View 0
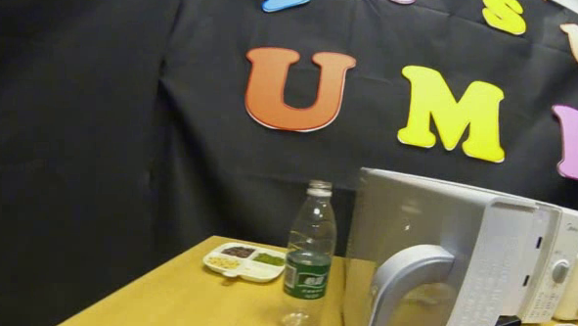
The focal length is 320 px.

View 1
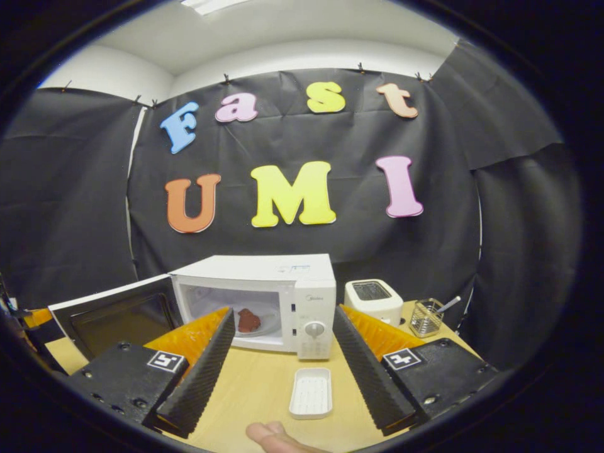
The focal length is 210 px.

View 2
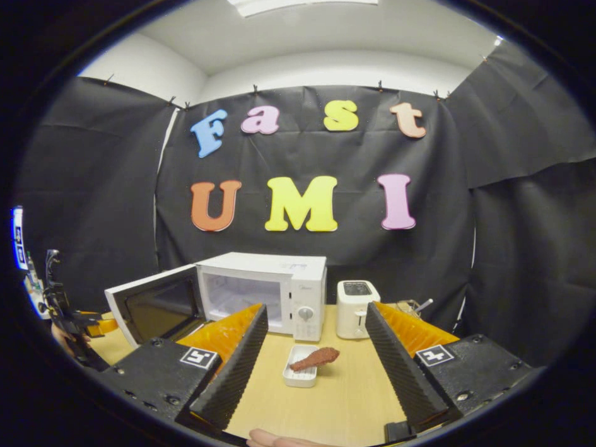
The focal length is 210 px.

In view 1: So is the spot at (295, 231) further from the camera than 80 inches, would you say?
no
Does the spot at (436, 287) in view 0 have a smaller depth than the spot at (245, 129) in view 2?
yes
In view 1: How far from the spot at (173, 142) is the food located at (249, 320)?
43.4 inches
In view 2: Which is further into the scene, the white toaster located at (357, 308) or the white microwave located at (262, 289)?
the white microwave
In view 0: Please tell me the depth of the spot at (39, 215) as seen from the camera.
21.1 inches
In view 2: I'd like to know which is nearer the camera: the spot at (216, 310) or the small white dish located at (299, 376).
the small white dish located at (299, 376)
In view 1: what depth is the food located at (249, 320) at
21.8 inches
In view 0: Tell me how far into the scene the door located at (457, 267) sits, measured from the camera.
4.3 inches
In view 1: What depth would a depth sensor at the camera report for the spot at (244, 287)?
17.1 inches
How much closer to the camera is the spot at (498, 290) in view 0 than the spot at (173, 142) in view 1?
31.3 inches
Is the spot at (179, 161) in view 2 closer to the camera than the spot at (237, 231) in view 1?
no
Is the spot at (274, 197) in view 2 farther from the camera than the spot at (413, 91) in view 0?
yes
